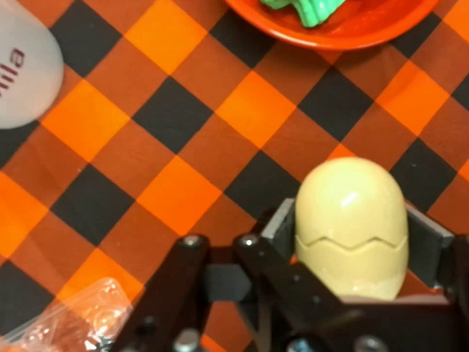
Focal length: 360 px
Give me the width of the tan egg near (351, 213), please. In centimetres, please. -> 4.5 cm
